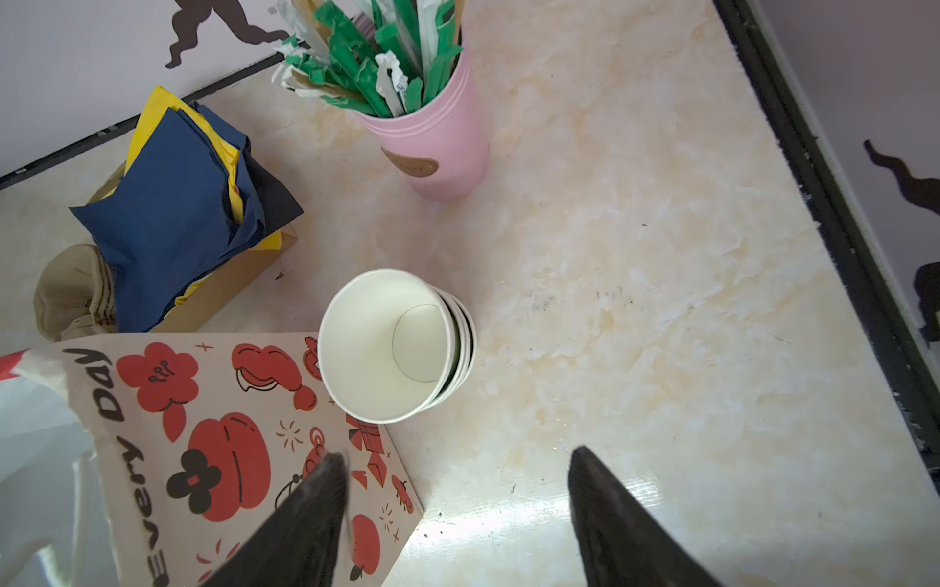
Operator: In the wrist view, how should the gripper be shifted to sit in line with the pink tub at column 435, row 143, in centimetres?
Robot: 1.3 cm left, then 5.7 cm up
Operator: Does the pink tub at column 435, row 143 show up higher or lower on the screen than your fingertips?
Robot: higher
